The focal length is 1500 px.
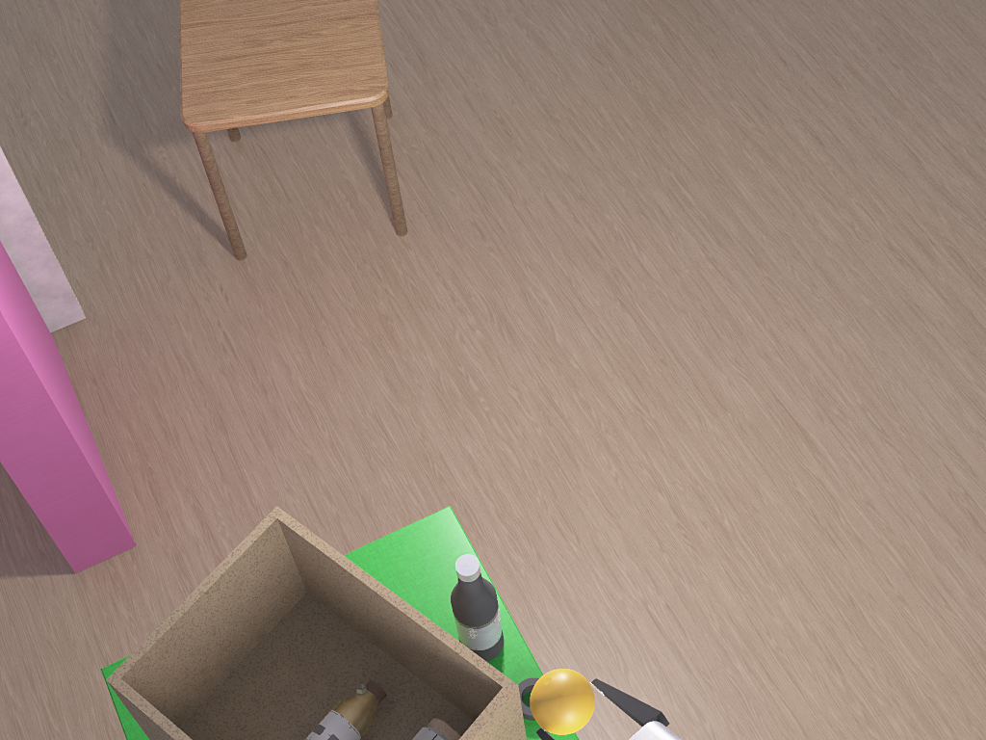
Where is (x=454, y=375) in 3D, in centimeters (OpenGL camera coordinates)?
(-8.5, -1.2, -327.4)

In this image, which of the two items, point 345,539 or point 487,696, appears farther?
point 345,539

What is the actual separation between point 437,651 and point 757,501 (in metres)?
1.338

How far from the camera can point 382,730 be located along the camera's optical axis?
1.978 meters

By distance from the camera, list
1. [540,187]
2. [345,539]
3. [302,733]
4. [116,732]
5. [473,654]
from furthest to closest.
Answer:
1. [540,187]
2. [345,539]
3. [116,732]
4. [302,733]
5. [473,654]

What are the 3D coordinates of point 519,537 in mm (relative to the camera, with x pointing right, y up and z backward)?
(54, -339, -3039)

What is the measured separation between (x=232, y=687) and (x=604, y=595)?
108.7 centimetres

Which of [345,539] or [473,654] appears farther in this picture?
[345,539]

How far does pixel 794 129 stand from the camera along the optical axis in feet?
11.819

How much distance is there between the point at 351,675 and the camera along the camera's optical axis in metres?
2.025

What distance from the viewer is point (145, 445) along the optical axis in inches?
127.16

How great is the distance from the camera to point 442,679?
1.936m

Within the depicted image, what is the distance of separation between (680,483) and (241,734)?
1332mm

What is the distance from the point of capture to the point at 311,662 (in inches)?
80.33

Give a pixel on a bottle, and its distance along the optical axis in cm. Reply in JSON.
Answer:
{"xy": [350, 716], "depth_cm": 193.8}

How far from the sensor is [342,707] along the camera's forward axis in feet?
6.385

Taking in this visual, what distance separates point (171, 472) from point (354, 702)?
1352 mm

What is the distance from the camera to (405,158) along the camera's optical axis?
3.642 metres
